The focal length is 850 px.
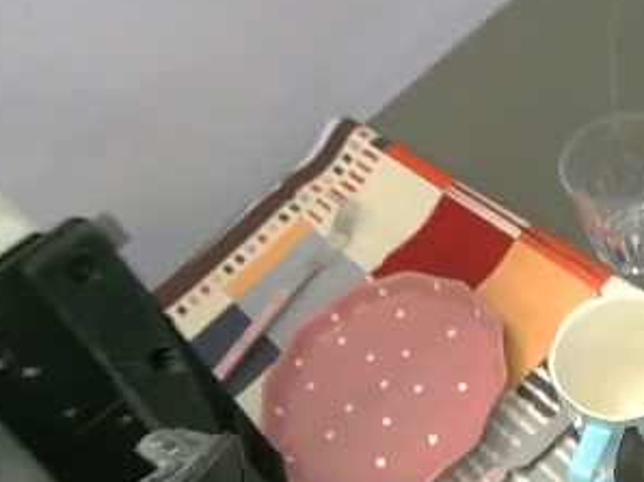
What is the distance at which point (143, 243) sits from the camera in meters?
0.840

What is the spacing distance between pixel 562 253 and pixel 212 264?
343 mm

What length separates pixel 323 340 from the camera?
68.1 cm

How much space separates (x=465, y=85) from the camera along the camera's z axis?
2.723 ft

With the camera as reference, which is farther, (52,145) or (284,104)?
(284,104)

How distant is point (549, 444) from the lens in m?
0.540

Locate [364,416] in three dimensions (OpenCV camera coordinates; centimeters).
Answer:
(3.1, 12.8, 61.6)

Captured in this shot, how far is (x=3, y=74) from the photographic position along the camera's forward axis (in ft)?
2.371

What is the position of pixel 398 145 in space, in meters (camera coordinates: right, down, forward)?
(0.073, -0.087, 0.797)

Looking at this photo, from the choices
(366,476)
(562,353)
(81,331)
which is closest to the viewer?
(81,331)

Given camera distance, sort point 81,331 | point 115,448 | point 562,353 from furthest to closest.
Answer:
point 562,353 → point 115,448 → point 81,331

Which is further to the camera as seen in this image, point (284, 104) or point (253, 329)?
point (284, 104)

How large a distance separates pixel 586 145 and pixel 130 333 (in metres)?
0.436

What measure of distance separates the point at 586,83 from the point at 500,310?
0.836ft

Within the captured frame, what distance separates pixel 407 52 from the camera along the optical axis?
0.899 metres

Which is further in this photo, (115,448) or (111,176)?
(111,176)

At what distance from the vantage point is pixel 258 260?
2.607 feet

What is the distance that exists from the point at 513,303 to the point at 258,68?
0.349 metres

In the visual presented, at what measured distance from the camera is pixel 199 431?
0.235 m

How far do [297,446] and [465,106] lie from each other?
14.46 inches

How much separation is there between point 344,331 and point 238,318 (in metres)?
0.120

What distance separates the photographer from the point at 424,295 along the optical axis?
65.8 centimetres

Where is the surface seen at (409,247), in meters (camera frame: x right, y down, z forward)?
(0.075, 0.006, 0.717)
